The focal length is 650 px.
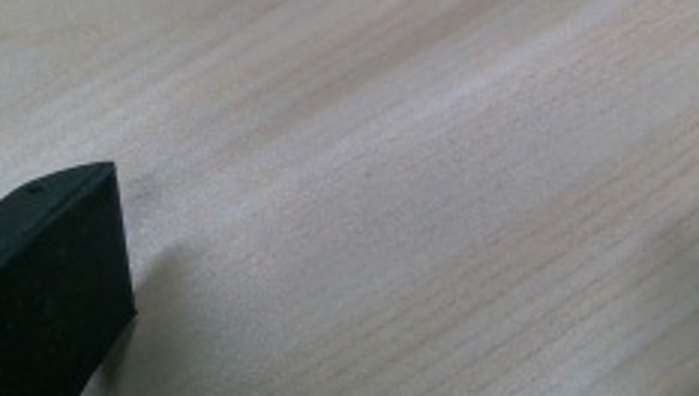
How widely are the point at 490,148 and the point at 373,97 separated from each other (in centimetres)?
3.0

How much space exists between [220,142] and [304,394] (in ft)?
0.192

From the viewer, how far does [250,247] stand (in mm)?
139

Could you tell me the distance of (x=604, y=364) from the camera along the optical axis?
0.127 metres

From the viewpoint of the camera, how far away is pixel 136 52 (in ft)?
0.525

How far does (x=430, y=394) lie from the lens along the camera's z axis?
127mm

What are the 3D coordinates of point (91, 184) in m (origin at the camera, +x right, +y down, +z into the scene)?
(-0.034, -0.002, 0.087)

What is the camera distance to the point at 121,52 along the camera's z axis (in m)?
0.160

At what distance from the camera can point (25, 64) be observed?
16.1 cm

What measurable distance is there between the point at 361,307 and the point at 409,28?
0.071m

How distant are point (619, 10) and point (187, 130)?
112 millimetres

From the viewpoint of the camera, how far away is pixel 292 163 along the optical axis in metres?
0.147

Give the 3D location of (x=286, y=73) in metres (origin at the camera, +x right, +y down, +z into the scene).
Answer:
(-0.015, -0.030, 0.157)

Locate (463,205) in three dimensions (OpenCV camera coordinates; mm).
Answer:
(25, 1, 141)

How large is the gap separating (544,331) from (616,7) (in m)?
0.087

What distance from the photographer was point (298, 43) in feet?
0.526

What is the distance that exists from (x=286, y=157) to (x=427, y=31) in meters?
0.048

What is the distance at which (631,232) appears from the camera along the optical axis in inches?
5.41
